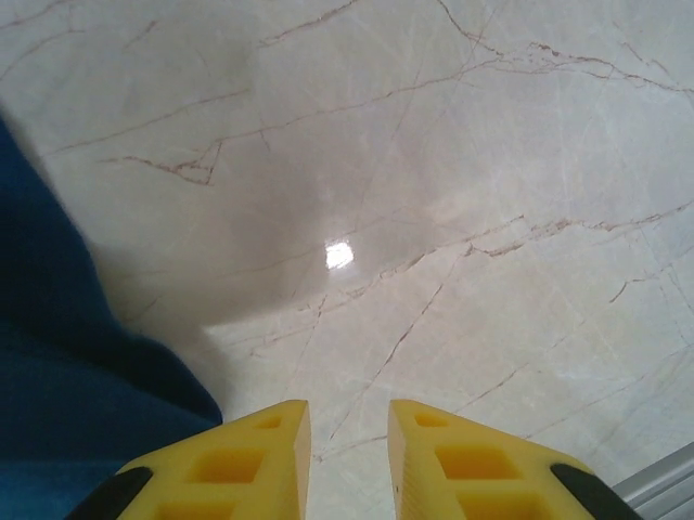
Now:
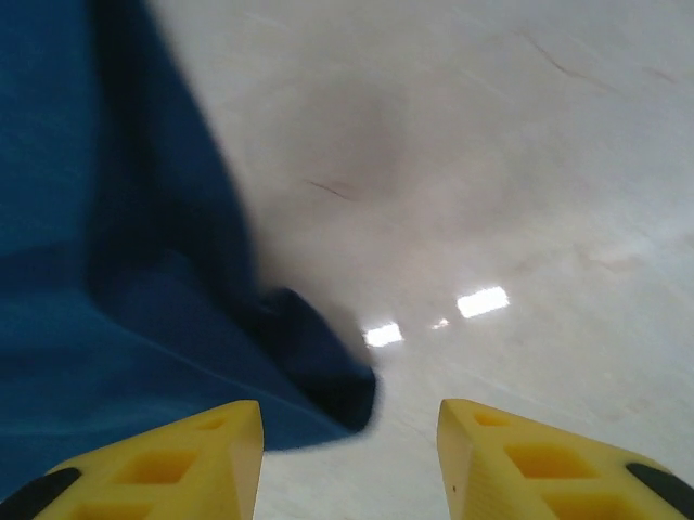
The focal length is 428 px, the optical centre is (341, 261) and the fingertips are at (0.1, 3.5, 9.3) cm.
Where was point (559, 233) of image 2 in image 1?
[444, 218]
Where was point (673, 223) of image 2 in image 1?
[544, 203]
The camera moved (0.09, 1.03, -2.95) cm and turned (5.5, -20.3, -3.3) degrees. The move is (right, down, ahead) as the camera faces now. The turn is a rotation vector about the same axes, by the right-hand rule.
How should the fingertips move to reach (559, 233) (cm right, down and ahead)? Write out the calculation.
Match in image 1: (444, 218)
Lens distortion: small
Corrected for the turn = (444, 218) rotated by (-5.5, 20.3, 3.3) degrees = (628, 268)
Shift in x = 628 - 559 = 69 px
Pixels from centre = 628 - 341 = 287 px
Depth = (focal length · move right - pixels from centre · move ahead) / shift = (428 · 0.09 - 287 · (-2.95)) / 69 = (38.52 - (-846.65)) / 69 = 885.17 / 69 = 12.8 cm
Right of the camera = (x - centre x) · depth / focal length = (559 - 341) · 12.8 / 428 = 6.5 cm
Down from the camera = (y - centre y) · depth / focal length = (233 - 261) · 12.8 / 428 = -0.8 cm
Offset = (right, down, depth) - fingertips = (6.5, -0.8, 12.8) - (0.1, 3.5, 9.3) = (6.4, -4.3, 3.5) cm
Between the fingers? no
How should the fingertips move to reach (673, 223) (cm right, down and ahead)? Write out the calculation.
Match in image 1: (544, 203)
Lens distortion: small
Corrected for the turn = (544, 203) rotated by (-5.5, 20.3, 3.3) degrees = (779, 254)
Shift in x = 779 - 673 = 106 px
Pixels from centre = 779 - 341 = 438 px
Depth = (focal length · move right - pixels from centre · move ahead) / shift = (428 · 0.09 - 438 · (-2.95)) / 106 = (38.52 - (-1292.1)) / 106 = 1330.62 / 106 = 12.6 cm
Right of the camera = (x - centre x) · depth / focal length = (673 - 341) · 12.6 / 428 = 9.8 cm
Down from the camera = (y - centre y) · depth / focal length = (223 - 261) · 12.6 / 428 = -1.1 cm
Offset = (right, down, depth) - fingertips = (9.8, -1.1, 12.6) - (0.1, 3.5, 9.3) = (9.7, -4.6, 3.3) cm
Between the fingers? no
